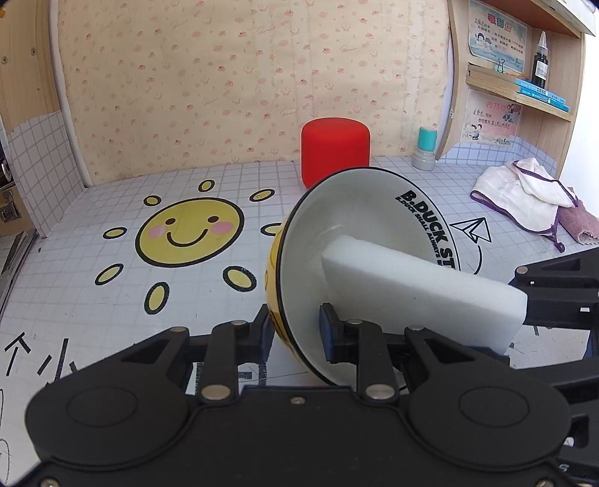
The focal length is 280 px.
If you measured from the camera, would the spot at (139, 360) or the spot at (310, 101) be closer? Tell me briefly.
The spot at (139, 360) is the nearer one.

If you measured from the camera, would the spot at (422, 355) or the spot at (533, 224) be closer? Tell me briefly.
The spot at (422, 355) is the nearer one.

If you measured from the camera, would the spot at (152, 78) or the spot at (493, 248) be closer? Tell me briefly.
The spot at (493, 248) is the nearer one.

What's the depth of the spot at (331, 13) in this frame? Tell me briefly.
Close to 26.1 centimetres.

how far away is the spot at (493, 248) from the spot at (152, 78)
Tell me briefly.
The distance is about 46.1 centimetres.

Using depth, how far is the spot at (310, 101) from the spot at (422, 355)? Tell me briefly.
The distance is about 35.7 centimetres.

